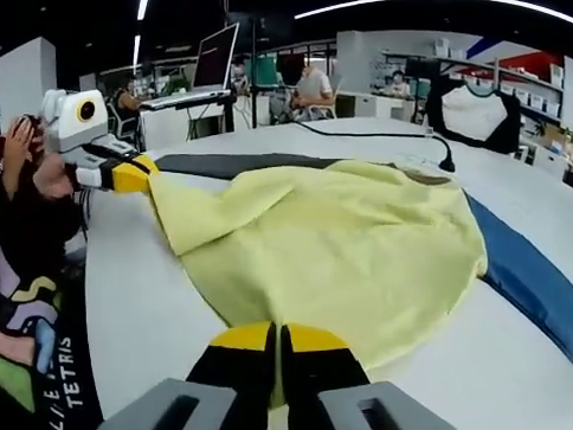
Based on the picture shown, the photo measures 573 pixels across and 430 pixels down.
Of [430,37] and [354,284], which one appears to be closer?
[354,284]

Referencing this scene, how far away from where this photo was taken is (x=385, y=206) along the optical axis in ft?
0.886

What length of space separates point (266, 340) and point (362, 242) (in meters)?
0.150

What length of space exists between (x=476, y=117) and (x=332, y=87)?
1.745 meters

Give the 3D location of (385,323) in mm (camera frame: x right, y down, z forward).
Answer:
(65, 72, 144)

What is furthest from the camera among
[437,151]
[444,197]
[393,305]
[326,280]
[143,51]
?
[143,51]

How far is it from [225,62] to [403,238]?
0.778 meters

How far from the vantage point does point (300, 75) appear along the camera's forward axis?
218.9 cm

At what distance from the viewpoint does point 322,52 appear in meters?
5.973

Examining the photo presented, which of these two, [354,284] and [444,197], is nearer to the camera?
[354,284]

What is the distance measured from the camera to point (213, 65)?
0.770m

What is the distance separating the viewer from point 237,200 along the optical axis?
0.259 meters

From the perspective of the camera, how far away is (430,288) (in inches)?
6.63

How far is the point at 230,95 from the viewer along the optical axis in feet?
2.487

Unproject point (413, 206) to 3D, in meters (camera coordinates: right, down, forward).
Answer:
(0.148, -0.009, 0.263)

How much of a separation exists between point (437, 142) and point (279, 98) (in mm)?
1900

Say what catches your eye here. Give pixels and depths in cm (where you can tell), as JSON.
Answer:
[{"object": "blue band", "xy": [542, 282]}, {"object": "garment", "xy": [340, 246], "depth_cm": 21.3}, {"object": "laptop", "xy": [213, 63], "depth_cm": 76.8}]

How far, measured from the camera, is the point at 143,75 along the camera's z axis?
3.745 metres
